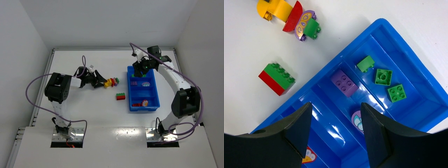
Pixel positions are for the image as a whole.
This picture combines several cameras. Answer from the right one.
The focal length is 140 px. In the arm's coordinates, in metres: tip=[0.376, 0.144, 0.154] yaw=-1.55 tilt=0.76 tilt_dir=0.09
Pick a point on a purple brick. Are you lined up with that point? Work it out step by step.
Purple brick: at (344, 83)
Going straight down, the gripper lands at: (341, 89)
Error right in the image ≈ 0.007 m
Error up in the image ≈ 0.013 m
Image right, in the arm's axes = (cos(yaw), sin(yaw)) = (cos(-1.55), sin(-1.55)) = (0.021, -1.000)
Image up, in the arm's axes = (-sin(yaw), cos(yaw)) = (1.000, 0.021)
Move = error right · image right + error up · image up = 0.007 · (0.021, -1.000) + 0.013 · (1.000, 0.021) = (0.013, -0.007) m
Goal = tip + move = (0.376, 0.144) + (0.013, -0.007) = (0.389, 0.137) m
Distance to move = √(0.013² + (-0.007)²) = 0.015 m
Lined up (within 0.02 m)? 0.015 < 0.02, so yes
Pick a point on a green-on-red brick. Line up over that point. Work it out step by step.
Green-on-red brick: at (277, 79)
Going straight down, the gripper lands at: (341, 89)
Error right in the image ≈ -0.138 m
Error up in the image ≈ 0.023 m
Image right, in the arm's axes = (cos(yaw), sin(yaw)) = (cos(-1.55), sin(-1.55)) = (0.021, -1.000)
Image up, in the arm's axes = (-sin(yaw), cos(yaw)) = (1.000, 0.021)
Move = error right · image right + error up · image up = -0.138 · (0.021, -1.000) + 0.023 · (1.000, 0.021) = (0.020, 0.138) m
Goal = tip + move = (0.376, 0.144) + (0.020, 0.138) = (0.396, 0.282) m
Distance to move = √(0.020² + 0.138²) = 0.139 m
Lined up before moving (within 0.02 m)? 0.139 ≥ 0.02, so no
